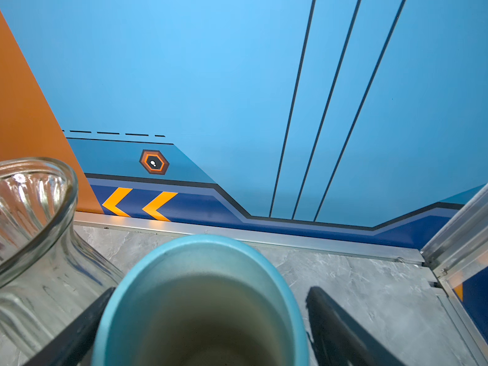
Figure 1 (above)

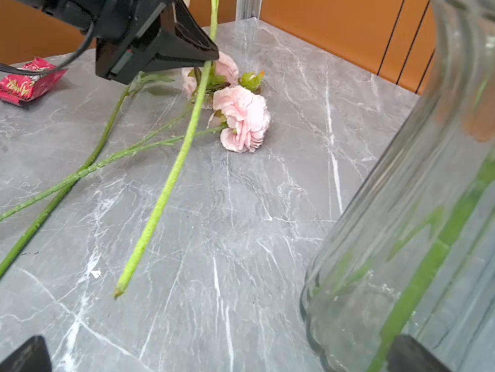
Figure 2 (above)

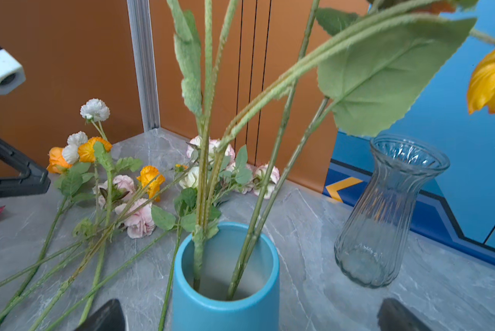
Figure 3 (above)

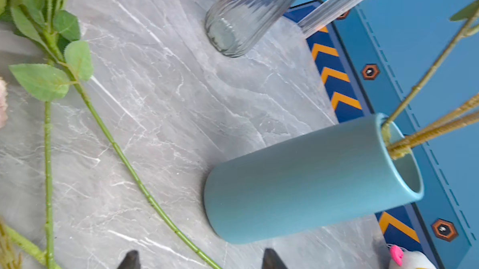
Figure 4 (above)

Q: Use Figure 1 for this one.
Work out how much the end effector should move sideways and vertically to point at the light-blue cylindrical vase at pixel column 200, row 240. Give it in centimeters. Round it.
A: left 0, up 2
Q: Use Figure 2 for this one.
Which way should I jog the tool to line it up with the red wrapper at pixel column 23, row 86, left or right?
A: left
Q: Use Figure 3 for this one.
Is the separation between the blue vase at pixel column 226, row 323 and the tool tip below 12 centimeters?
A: yep
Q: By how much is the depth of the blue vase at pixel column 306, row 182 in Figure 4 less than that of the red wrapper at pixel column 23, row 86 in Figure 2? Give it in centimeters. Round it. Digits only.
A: 19
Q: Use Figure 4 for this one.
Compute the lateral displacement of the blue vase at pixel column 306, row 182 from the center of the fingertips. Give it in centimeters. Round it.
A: right 10
